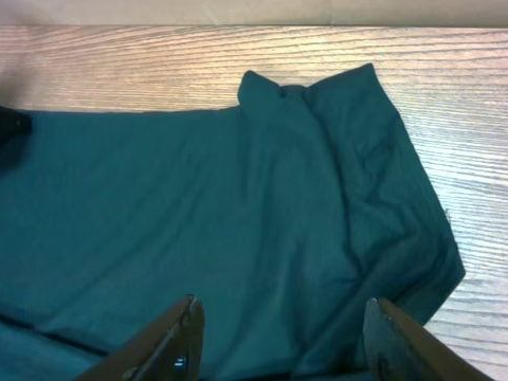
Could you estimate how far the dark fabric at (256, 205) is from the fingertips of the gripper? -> 26.9 centimetres
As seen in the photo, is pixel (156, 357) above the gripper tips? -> no
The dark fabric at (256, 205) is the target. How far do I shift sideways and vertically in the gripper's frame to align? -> left by 2.9 centimetres, down by 9.5 centimetres
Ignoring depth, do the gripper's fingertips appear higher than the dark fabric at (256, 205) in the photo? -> no
